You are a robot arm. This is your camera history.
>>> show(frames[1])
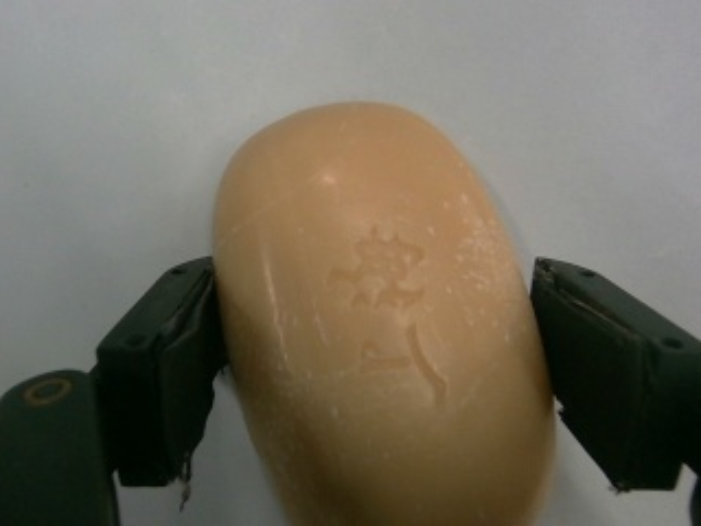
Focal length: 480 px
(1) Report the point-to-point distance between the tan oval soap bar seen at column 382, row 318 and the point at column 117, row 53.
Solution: Approx. 3.8 inches.
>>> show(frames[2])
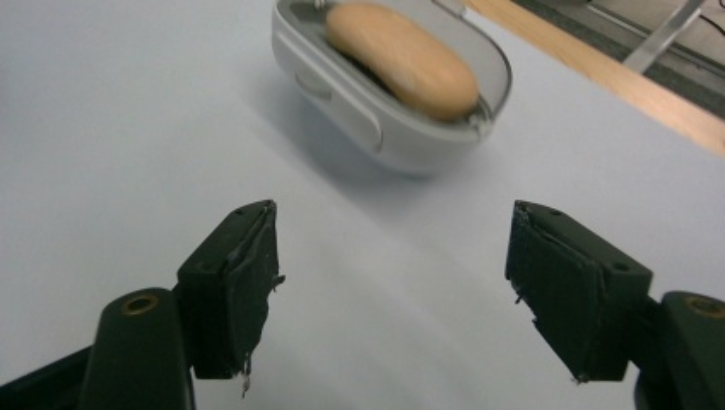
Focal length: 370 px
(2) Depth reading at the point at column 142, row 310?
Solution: Approx. 2.5 inches.
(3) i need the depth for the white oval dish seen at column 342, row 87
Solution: Approx. 6.7 inches.
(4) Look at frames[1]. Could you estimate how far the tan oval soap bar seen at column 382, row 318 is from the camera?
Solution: Approx. 2.9 inches.
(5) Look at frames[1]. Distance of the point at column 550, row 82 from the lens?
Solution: Approx. 4.8 inches.
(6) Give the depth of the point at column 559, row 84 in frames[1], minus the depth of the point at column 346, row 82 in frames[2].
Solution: -1.8 inches.
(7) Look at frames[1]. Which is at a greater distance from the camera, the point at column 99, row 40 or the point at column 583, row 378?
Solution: The point at column 99, row 40.
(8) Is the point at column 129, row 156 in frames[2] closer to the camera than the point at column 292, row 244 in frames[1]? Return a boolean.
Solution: False
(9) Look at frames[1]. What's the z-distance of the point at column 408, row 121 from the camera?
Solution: Approx. 3.7 inches.
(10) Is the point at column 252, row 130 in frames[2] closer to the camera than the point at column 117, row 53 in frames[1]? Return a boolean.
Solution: False
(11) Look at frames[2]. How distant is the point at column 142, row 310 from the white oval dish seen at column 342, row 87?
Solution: Approx. 5.2 inches.
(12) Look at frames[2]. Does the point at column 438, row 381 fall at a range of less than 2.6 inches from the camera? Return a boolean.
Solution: False
